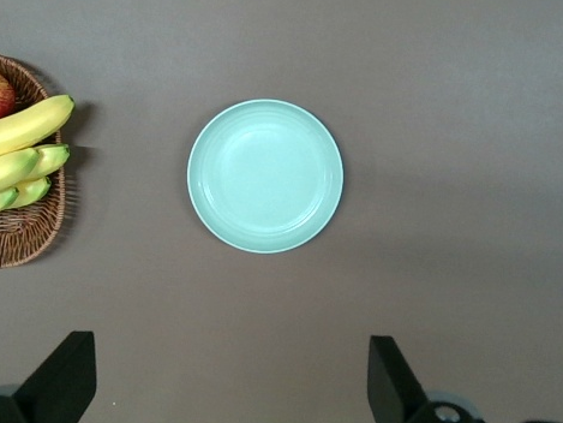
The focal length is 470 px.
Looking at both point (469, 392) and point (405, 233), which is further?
point (469, 392)

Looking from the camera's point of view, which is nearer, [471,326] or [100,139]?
[100,139]

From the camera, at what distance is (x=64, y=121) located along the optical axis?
0.54m

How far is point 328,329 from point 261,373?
0.381ft

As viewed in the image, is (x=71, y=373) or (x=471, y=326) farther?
(x=471, y=326)

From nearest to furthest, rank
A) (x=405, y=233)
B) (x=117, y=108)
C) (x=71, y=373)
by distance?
(x=71, y=373)
(x=117, y=108)
(x=405, y=233)

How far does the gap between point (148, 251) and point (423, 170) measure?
0.39m

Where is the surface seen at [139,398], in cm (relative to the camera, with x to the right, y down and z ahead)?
(-20.8, 27.3, 68.6)

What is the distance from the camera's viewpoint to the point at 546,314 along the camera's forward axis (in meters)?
0.67

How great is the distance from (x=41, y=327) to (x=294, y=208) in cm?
40.2

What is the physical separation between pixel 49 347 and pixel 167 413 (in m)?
0.20

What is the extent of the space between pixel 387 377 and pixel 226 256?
1.712ft

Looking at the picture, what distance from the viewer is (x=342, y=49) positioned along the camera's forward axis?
1.913ft

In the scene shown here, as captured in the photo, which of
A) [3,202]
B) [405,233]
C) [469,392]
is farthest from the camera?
[469,392]

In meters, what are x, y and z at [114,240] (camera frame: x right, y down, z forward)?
(-0.230, 0.040, 0.632)

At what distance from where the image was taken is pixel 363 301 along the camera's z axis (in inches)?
25.85

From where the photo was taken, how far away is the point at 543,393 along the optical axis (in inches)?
27.37

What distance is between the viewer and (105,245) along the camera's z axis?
2.079 feet

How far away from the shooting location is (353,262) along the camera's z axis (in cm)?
64.5

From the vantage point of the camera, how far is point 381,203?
62.9 cm

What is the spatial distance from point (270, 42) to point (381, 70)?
145 millimetres

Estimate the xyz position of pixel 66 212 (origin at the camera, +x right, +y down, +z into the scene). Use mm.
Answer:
(-293, 1, 622)

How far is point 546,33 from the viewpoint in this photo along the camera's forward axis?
58.5 centimetres
